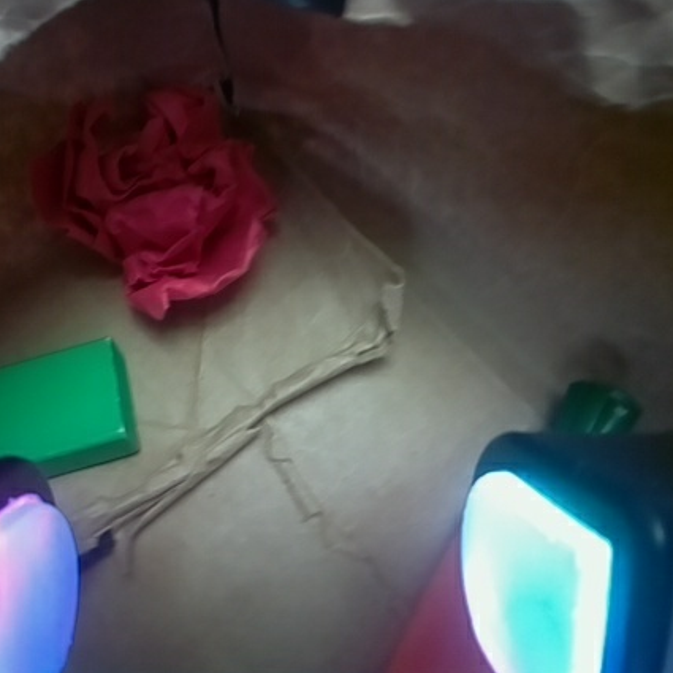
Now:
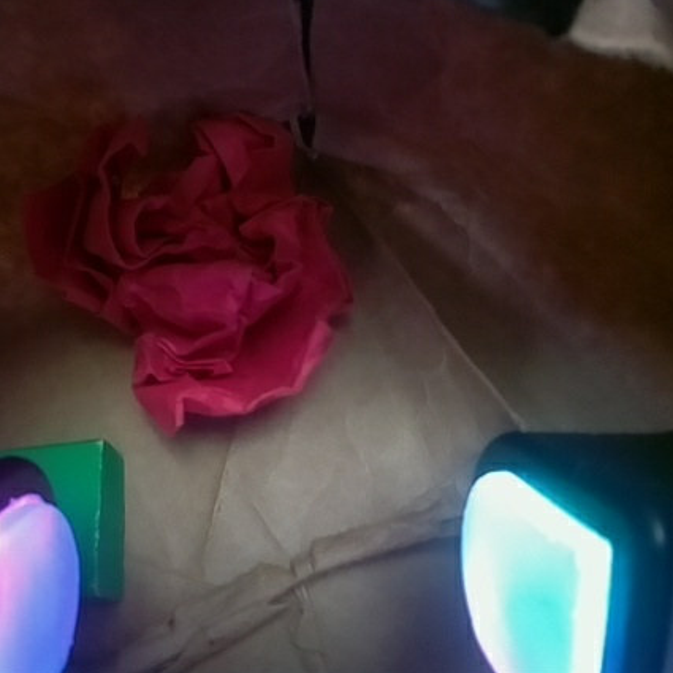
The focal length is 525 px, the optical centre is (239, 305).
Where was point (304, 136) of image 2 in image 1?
[226, 96]
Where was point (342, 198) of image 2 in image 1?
[262, 141]
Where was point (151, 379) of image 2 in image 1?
[140, 283]
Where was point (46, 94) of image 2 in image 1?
[31, 85]
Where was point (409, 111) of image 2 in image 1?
[296, 67]
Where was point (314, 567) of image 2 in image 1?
[275, 399]
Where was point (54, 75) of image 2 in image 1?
[36, 70]
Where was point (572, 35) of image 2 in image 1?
[346, 16]
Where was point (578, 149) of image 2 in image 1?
[408, 78]
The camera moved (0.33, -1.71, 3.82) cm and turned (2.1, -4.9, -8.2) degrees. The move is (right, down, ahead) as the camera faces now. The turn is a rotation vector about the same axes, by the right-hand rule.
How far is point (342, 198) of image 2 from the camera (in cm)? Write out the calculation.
Match in image 1: (262, 141)
Lens distortion: small
Without the rotation = (262, 141) rotated by (-2.1, 4.9, 8.2) degrees = (328, 169)
Shift in y = 169 - 198 = -29 px
Pixels from centre = 169 - 305 = -136 px
Depth = (focal length · move down - pixels from centre · move ahead) / shift = (525 · (-1.71) - (-136) · 3.82) / (-29) = (-897.75 - (-519.52)) / (-29) = -378.23 / (-29) = 13.0 cm
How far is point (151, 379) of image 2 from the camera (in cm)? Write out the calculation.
Match in image 1: (140, 283)
Lens distortion: small
Without the rotation = (140, 283) rotated by (-2.1, 4.9, 8.2) degrees = (189, 292)
Shift in y = 292 - 379 = -87 px
Pixels from centre = 292 - 305 = -13 px
Depth = (focal length · move down - pixels from centre · move ahead) / shift = (525 · (-1.71) - (-13) · 3.82) / (-87) = (-897.75 - (-49.66)) / (-87) = -848.09 / (-87) = 9.7 cm
